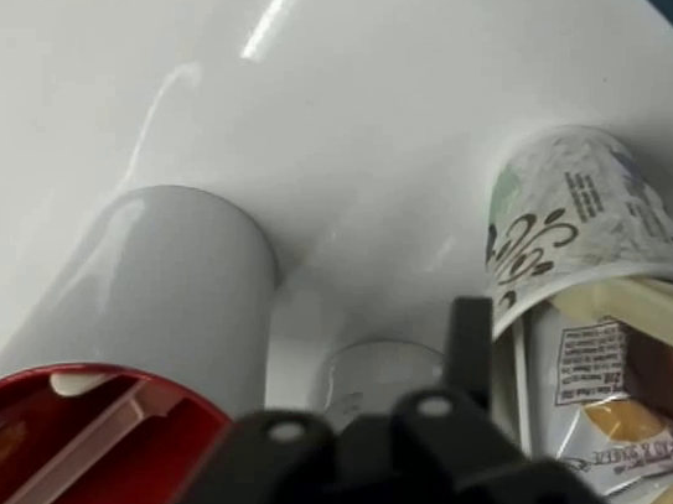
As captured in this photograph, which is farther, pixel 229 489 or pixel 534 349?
pixel 534 349

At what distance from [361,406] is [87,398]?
0.325ft

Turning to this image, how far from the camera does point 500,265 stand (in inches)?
10.96

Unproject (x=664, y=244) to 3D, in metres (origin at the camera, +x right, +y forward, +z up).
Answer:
(0.094, 0.250, 0.002)

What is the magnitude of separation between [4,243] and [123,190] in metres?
0.055

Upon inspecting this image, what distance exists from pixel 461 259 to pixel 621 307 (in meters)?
0.148

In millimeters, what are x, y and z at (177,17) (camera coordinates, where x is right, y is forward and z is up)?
(-52, 324, 80)

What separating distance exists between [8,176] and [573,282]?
8.92 inches

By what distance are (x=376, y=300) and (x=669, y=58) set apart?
15.6cm

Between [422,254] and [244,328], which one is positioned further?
[422,254]

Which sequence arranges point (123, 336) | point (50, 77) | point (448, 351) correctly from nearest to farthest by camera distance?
point (448, 351) → point (123, 336) → point (50, 77)

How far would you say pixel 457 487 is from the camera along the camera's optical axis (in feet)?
0.321

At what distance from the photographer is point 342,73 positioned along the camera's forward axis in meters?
0.331

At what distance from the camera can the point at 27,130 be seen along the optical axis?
35.4 centimetres

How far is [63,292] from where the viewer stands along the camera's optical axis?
31.1 cm

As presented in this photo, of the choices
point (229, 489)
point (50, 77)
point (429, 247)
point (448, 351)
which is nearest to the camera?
point (229, 489)

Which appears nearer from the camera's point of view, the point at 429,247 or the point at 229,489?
the point at 229,489

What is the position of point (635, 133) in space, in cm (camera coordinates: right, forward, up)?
(11.4, 33.4, 4.6)

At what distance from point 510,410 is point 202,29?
0.547ft

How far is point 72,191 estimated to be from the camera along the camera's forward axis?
0.367 m

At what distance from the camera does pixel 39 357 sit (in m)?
0.272

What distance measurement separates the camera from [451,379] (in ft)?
0.434

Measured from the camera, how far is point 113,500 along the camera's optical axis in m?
0.327
